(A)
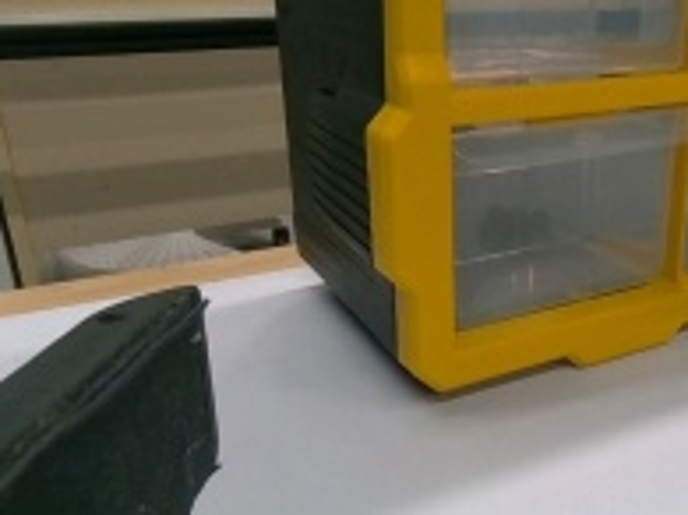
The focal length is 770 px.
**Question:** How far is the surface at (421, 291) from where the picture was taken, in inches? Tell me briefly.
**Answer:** The surface at (421, 291) is at a depth of 10.8 inches.

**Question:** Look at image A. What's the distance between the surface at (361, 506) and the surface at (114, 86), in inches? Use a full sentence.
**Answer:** The actual distance between the surface at (361, 506) and the surface at (114, 86) is close to 47.1 inches.

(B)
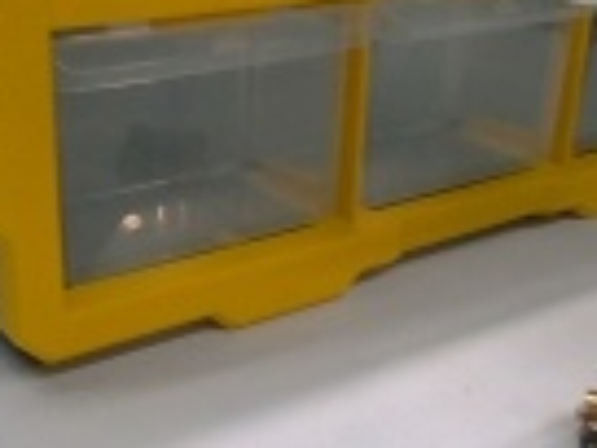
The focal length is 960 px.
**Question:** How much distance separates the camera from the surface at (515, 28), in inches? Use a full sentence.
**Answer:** The range from the camera to the surface at (515, 28) is 15.4 inches.

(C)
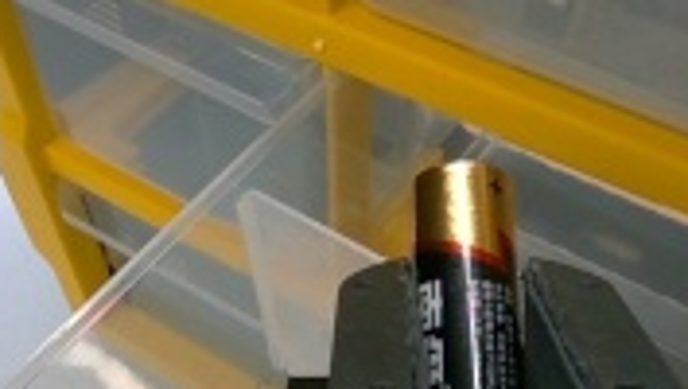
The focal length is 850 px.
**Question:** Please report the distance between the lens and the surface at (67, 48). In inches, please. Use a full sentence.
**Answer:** The camera is separated from the surface at (67, 48) by 10.1 inches.

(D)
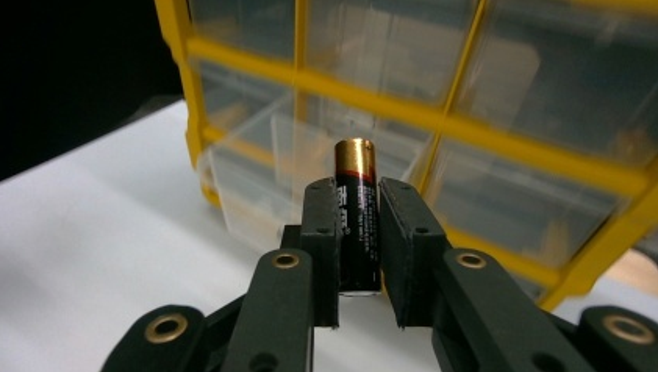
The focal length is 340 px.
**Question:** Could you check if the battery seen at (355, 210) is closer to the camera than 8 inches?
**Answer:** yes

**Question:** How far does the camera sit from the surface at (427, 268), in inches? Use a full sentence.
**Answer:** The surface at (427, 268) lies at roughly 2.9 inches from the camera.

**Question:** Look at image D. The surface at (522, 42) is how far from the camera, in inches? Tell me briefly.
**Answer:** The depth of the surface at (522, 42) is 7.5 inches.

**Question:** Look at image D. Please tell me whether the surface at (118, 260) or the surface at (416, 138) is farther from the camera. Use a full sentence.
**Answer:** Looking at the surface at (118, 260) and the surface at (416, 138), the one further back is the surface at (118, 260).

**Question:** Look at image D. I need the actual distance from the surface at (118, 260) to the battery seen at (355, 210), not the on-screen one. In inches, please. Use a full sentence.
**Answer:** The straight-line distance between the surface at (118, 260) and the battery seen at (355, 210) is 15.1 inches.

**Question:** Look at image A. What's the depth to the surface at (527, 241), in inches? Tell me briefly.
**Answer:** The depth of the surface at (527, 241) is 12.0 inches.

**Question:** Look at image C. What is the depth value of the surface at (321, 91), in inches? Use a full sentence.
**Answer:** The surface at (321, 91) appears at a camera distance of 7.6 inches.

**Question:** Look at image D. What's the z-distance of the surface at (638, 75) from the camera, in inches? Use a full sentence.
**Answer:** The surface at (638, 75) appears at a camera distance of 6.9 inches.

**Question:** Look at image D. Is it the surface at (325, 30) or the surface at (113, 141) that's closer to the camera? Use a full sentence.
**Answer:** Comparing the surface at (325, 30) and the surface at (113, 141), the smaller distance from the camera belongs to the surface at (325, 30).

